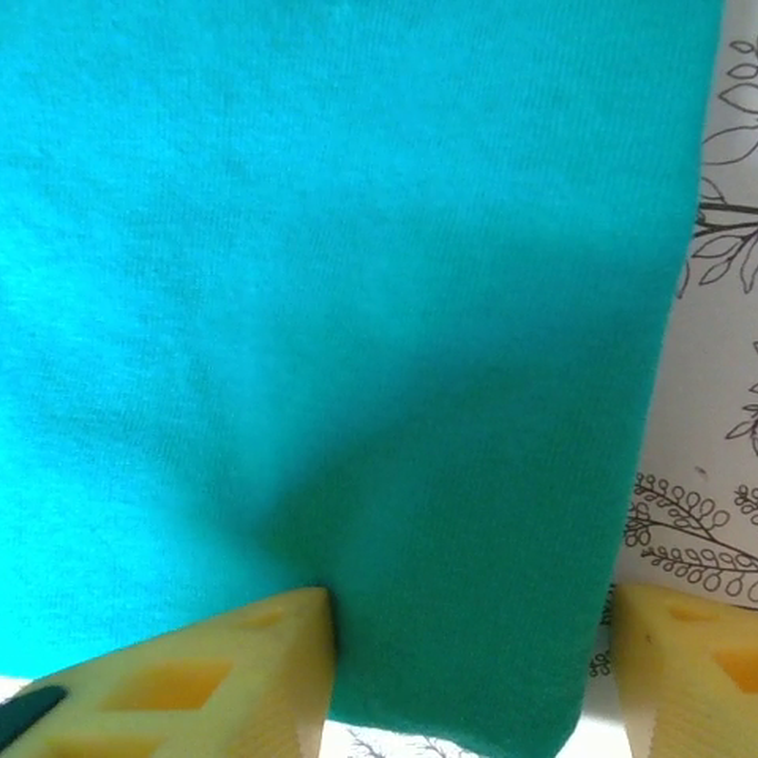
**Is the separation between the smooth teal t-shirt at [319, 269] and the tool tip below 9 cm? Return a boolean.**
true

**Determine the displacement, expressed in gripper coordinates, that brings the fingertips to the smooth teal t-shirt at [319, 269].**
2.0 cm left, 5.1 cm up, 0.8 cm forward

